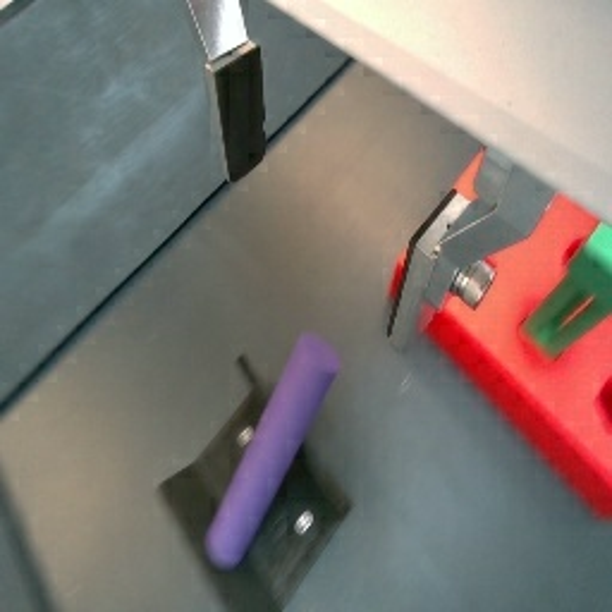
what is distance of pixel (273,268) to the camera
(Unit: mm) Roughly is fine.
404 mm
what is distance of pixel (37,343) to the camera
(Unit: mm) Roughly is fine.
376 mm
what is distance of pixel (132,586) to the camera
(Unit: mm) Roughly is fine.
316 mm
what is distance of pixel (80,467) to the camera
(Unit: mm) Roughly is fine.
351 mm
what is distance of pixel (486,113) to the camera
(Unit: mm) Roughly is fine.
72 mm
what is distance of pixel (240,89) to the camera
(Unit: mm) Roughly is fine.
136 mm
